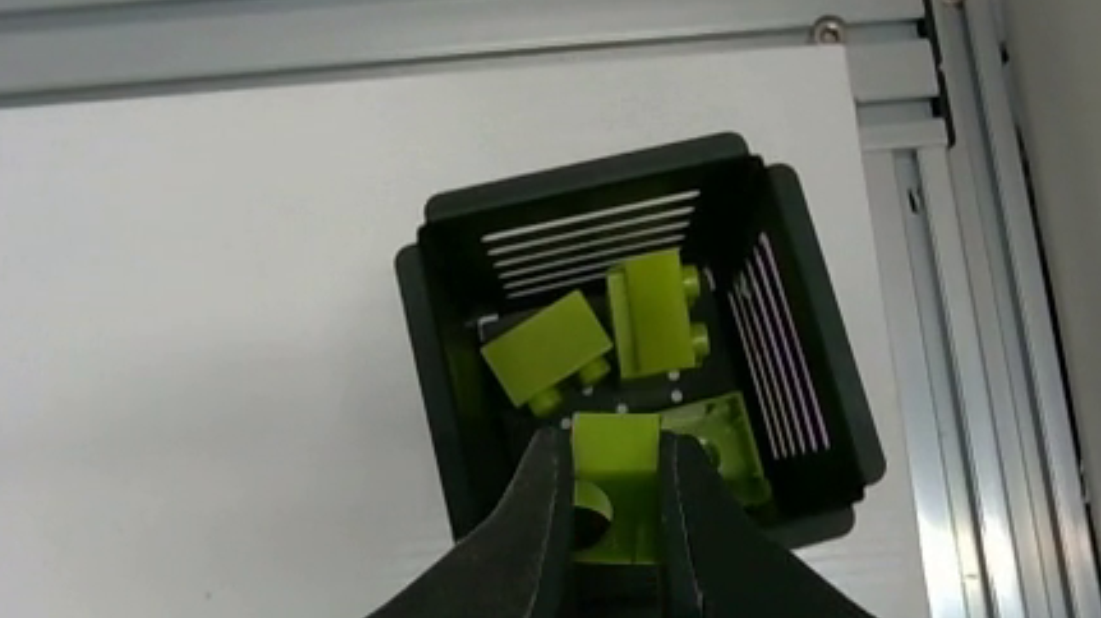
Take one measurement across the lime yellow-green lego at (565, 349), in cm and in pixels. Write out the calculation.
Real size ≈ 3.0 cm
Edges: (504, 387), (600, 329)
Size in pixels = √((600 - 504)² + (387 - 329)²) = 112 px
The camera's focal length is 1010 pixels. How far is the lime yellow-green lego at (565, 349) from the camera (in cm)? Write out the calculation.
Depth = focal length × real size / size in pixels = 1010 × 3.0 / 112 = 27.1 cm
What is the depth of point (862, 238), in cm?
31.7
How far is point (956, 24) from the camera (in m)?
0.356
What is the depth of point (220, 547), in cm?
29.0
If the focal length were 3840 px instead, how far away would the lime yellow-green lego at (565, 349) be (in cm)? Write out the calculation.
Depth = focal length × real size / size in pixels = 3840 × 3.0 / 112 = 102.9 cm
